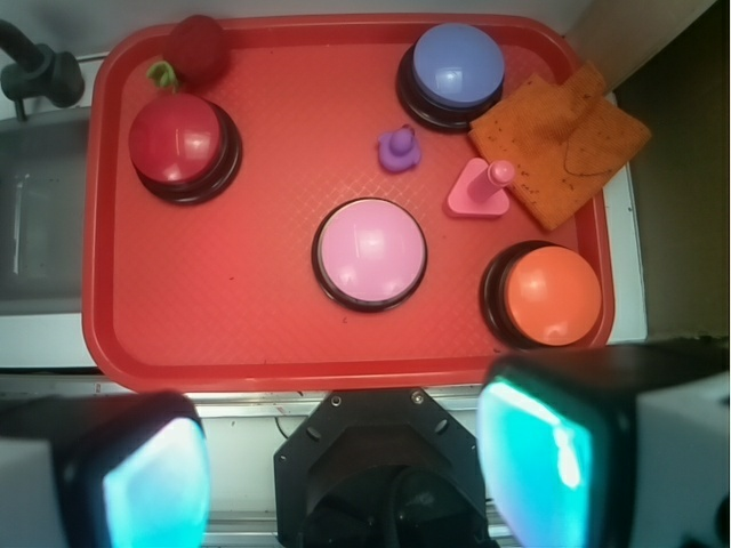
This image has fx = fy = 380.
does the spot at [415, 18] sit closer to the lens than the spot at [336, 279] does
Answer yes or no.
no
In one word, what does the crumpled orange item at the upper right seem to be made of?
Fabric
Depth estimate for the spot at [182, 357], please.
about 28.7cm
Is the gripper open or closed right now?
It's open
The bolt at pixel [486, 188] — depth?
about 26.2cm
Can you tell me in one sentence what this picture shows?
A red tray seen from above holds four round push buttons in red, blue, pink and orange, along with an orange cloth and a few small items, with a gripper's fingers at the bottom of the view.
